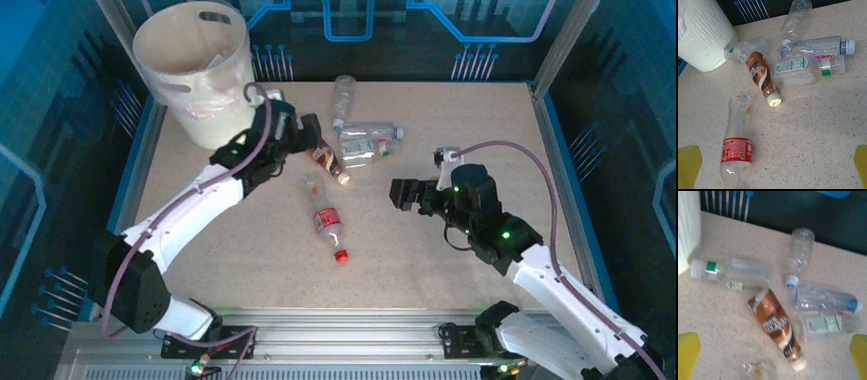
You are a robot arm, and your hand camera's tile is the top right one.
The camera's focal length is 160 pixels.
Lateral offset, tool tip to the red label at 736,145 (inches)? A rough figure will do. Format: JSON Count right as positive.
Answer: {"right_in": -3}
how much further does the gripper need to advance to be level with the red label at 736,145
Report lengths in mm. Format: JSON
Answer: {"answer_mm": 160}
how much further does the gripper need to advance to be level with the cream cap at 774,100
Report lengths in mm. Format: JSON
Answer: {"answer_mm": 249}
